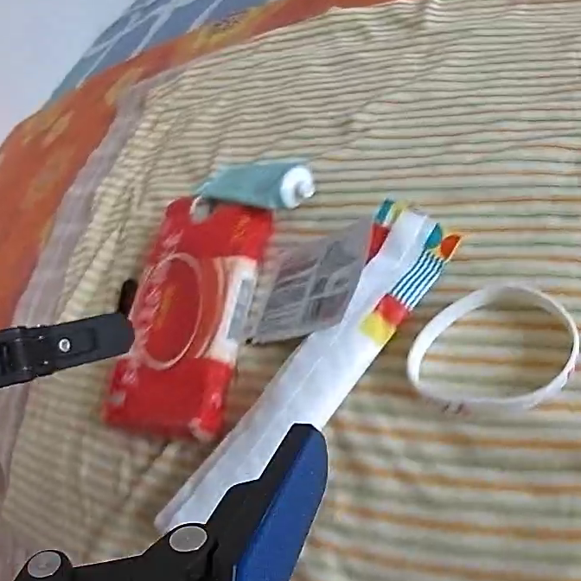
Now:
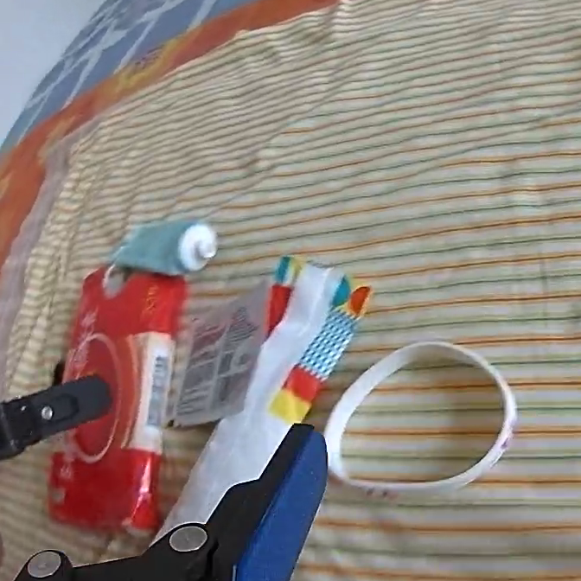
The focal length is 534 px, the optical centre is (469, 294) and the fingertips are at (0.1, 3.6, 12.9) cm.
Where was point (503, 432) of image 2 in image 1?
[568, 365]
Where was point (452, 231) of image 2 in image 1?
[532, 200]
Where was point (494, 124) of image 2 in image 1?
[572, 118]
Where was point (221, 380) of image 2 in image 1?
[313, 301]
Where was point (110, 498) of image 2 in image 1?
[177, 403]
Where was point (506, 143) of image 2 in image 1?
out of view
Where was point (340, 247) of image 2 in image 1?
[431, 202]
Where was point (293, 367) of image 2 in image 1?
[385, 294]
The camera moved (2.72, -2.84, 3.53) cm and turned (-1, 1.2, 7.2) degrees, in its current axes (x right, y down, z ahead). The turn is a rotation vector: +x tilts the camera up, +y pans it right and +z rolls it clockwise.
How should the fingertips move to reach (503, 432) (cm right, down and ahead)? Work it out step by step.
In image 1: (568, 365)
Lens distortion: small
Corrected for the turn = (568, 365) rotated by (1, -1.2, -7.2) degrees = (564, 343)
Parallax in y = 343 - 432 = -89 px
Pixels from centre = 343 - 294 = 49 px
Depth = (focal length * move down - pixels from centre * move ahead) / parallax = (534 * (-2.84) - 49 * 3.53) / (-89) = (-1516.56 - 172.97) / (-89) = -1689.53 / (-89) = 19.0 cm
Right of the camera = (x - centre x) * depth / focal length = (503 - 469) * 19.0 / 534 = 1.2 cm
Down from the camera = (y - centre y) * depth / focal length = (432 - 294) * 19.0 / 534 = 4.9 cm
Offset = (right, down, depth) - fingertips = (1.2, 4.9, 19.0) - (0.1, 3.6, 12.9) = (1.1, 1.3, 6.1) cm
Between the fingers? no
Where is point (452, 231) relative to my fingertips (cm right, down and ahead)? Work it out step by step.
In image 1: (532, 200)
Lens distortion: small
Corrected for the turn = (532, 200) rotated by (1, -1.2, -7.2) degrees = (508, 184)
Parallax in x = 508 - 452 = 56 px
Pixels from centre = 508 - 469 = 39 px
Depth = (focal length * move right - pixels from centre * move ahead) / parallax = (534 * 2.72 - 39 * 3.53) / 56 = (1452.48 - 137.67) / 56 = 1314.81 / 56 = 23.5 cm
Right of the camera = (x - centre x) * depth / focal length = (452 - 469) * 23.5 / 534 = -0.7 cm
Down from the camera = (y - centre y) * depth / focal length = (231 - 294) * 23.5 / 534 = -2.8 cm
Offset = (right, down, depth) - fingertips = (-0.7, -2.8, 23.5) - (0.1, 3.6, 12.9) = (-0.8, -6.4, 10.6) cm
Between the fingers? no
